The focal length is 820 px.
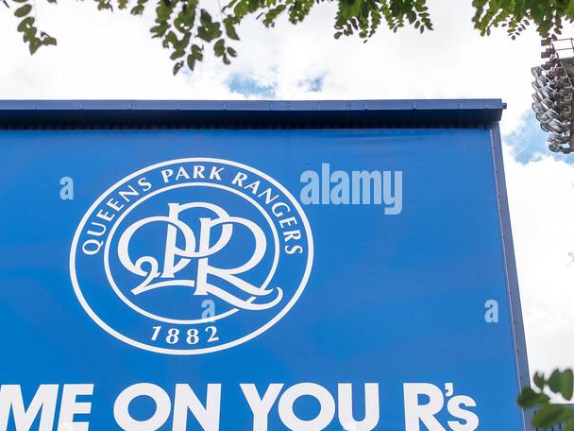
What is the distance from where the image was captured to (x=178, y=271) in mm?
14272

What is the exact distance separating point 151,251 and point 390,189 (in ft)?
14.7

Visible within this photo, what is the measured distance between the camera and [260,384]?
1319 cm

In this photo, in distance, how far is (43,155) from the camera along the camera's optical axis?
16015 millimetres

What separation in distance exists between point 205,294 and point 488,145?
6.14 metres

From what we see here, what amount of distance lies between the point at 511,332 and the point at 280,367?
12.8 feet

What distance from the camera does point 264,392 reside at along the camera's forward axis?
43.0ft

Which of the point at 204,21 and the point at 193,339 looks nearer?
the point at 204,21

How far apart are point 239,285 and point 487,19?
33.9 ft

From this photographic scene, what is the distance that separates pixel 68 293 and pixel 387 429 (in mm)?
5820

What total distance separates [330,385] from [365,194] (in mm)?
3805

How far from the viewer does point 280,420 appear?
508 inches

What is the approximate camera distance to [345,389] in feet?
43.1

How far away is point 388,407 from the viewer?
1292 centimetres

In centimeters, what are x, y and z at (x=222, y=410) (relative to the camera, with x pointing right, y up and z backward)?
(-100, -307, -1300)

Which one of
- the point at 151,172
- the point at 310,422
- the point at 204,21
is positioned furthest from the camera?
the point at 151,172

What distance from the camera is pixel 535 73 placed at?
27.1 metres

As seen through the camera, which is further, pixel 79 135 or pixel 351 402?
pixel 79 135

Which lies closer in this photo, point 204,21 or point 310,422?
point 204,21

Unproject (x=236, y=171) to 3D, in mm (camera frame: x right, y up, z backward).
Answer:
(-920, 809, -15431)

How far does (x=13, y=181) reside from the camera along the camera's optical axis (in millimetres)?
15735

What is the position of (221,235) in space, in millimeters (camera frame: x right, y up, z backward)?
(-1133, -361, -14551)

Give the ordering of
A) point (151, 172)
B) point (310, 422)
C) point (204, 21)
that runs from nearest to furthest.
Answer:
point (204, 21) < point (310, 422) < point (151, 172)
